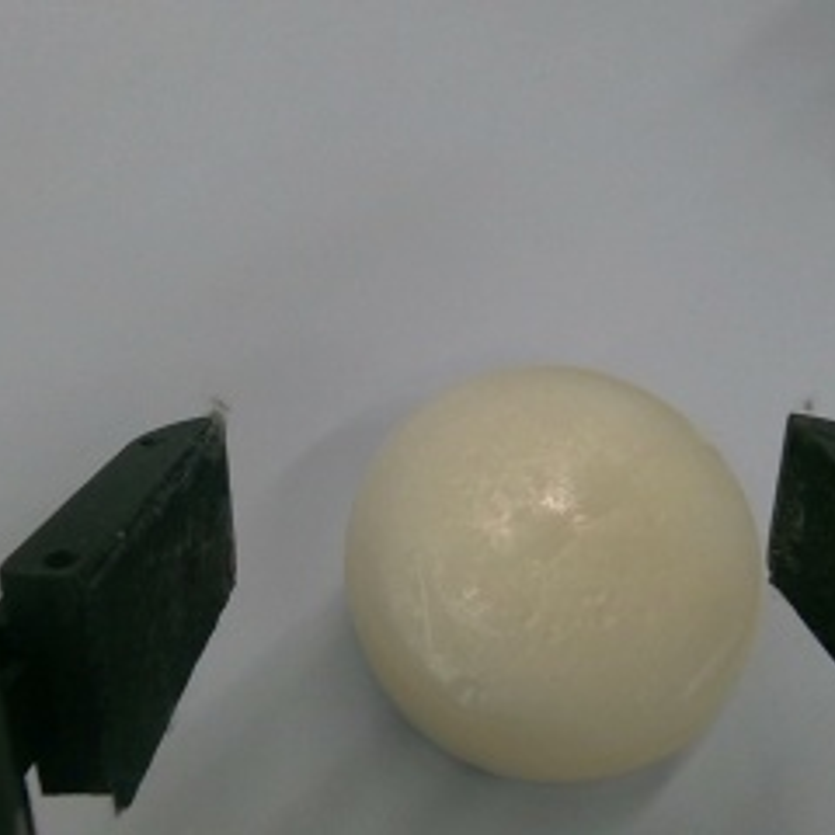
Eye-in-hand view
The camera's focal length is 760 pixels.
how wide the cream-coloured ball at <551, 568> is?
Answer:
6.3 centimetres
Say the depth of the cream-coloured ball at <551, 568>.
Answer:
11.0 centimetres
